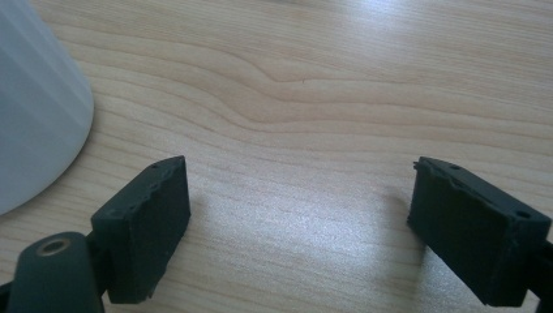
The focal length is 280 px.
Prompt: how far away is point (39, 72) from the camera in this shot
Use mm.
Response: approximately 92 mm

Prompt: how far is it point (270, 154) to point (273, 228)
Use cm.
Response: approximately 3.0 cm

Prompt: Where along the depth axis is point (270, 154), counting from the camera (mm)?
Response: approximately 116 mm

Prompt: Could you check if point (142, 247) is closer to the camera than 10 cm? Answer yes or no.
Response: yes

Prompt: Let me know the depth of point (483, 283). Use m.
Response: approximately 0.064 m

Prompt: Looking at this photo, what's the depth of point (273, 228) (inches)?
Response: approximately 4.0 in

